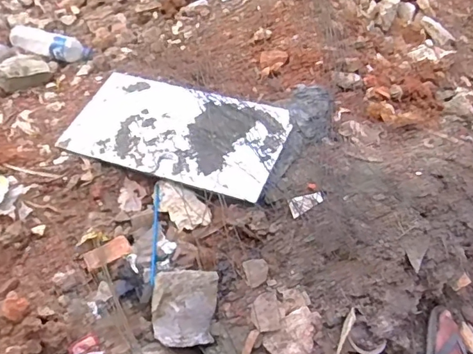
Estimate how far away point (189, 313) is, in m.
0.799
